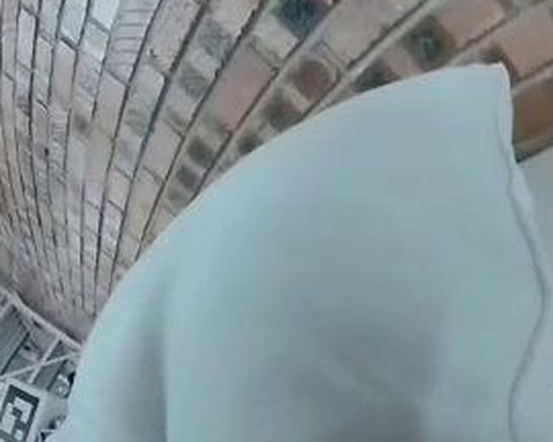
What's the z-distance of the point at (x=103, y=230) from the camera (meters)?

0.814 m.

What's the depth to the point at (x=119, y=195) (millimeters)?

685 mm.

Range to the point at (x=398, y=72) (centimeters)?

32.8 cm.

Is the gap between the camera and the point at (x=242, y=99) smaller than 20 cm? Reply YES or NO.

NO.

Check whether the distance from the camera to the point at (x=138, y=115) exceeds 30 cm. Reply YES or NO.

YES.

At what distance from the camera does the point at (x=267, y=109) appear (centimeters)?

42.9 cm.

